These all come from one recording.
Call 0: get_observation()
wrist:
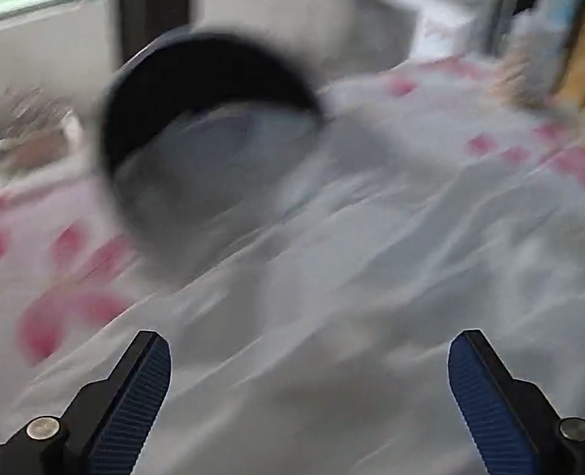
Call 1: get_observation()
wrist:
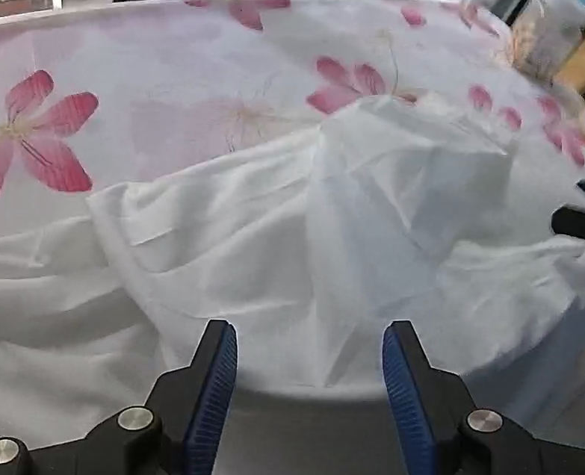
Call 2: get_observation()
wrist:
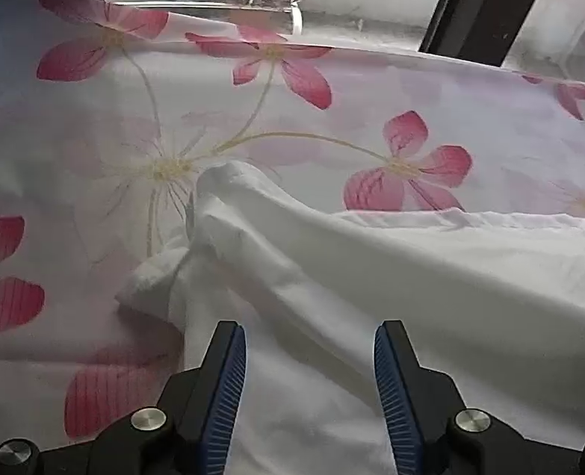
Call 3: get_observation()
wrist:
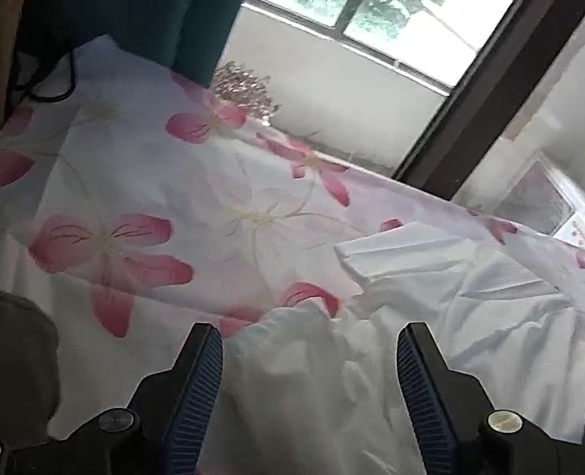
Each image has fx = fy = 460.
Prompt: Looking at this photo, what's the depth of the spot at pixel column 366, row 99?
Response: 79.0 in

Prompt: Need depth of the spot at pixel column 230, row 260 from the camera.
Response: 12.2 in

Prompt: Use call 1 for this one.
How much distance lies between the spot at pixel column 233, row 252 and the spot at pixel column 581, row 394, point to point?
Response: 8.9 in

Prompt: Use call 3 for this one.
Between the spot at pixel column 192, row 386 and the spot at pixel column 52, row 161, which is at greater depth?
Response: the spot at pixel column 52, row 161

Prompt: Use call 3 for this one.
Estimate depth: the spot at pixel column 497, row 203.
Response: 99.5 in

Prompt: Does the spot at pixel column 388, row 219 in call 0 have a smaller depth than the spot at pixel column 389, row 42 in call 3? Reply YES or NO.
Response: YES

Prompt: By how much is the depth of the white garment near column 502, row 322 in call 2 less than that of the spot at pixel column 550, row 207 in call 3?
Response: 78.1 in

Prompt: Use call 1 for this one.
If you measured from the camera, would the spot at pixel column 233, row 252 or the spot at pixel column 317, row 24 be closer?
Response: the spot at pixel column 233, row 252

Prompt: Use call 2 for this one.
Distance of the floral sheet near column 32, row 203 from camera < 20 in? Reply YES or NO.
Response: YES

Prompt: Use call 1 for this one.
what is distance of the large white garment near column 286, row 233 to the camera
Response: 6.5 in

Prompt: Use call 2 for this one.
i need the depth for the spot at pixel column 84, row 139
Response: 8.7 in

